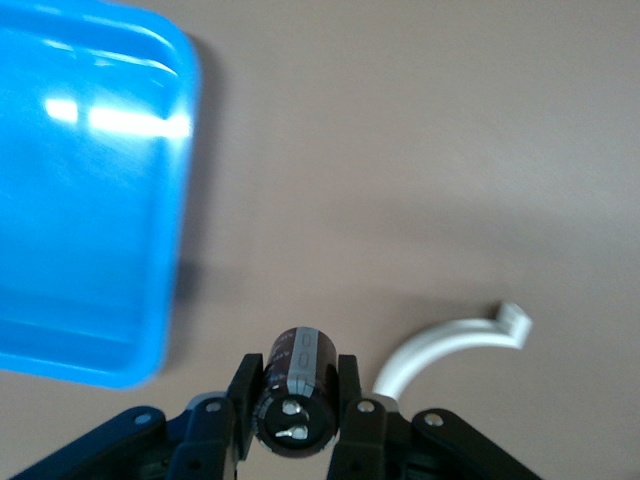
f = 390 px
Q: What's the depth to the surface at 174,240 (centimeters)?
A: 26.8
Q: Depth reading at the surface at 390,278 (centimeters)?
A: 30.1
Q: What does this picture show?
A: A black gripper holds a dark cylindrical component with a grey stripe above a plain beige-grey surface, with a shiny blue tray at the upper left and a curved white piece at the lower right.
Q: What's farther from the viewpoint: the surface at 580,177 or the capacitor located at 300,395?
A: surface at 580,177
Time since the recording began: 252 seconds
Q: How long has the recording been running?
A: 252 seconds
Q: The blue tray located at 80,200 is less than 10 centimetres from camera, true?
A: no
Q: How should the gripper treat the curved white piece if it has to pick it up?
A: Grip it gently to avoid snapping it.
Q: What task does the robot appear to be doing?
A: It seems to be moving a gripped component, perhaps to or from a tray.
